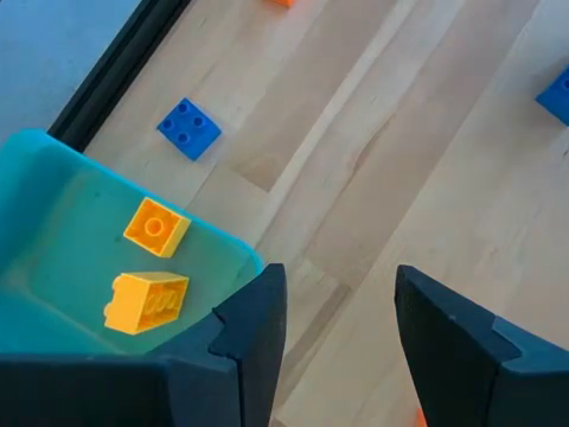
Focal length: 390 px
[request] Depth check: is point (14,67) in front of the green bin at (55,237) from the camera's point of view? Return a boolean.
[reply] False
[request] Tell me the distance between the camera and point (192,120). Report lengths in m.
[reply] 0.287 meters.
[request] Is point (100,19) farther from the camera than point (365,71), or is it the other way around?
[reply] Point (100,19).
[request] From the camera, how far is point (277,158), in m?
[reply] 0.299 meters.
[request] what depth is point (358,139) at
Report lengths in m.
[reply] 0.292 meters.
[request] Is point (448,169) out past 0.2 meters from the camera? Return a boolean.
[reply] True
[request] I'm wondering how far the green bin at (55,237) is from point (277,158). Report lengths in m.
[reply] 0.187 meters.
